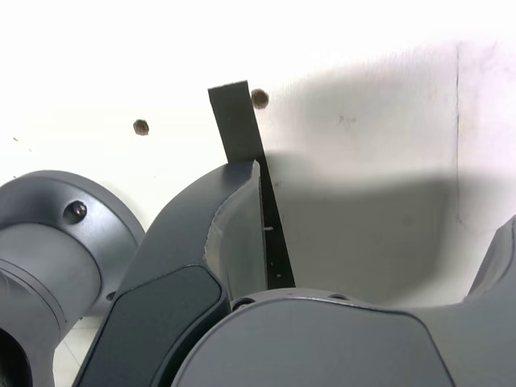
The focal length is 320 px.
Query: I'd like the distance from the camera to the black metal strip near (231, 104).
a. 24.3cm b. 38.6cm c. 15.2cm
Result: c
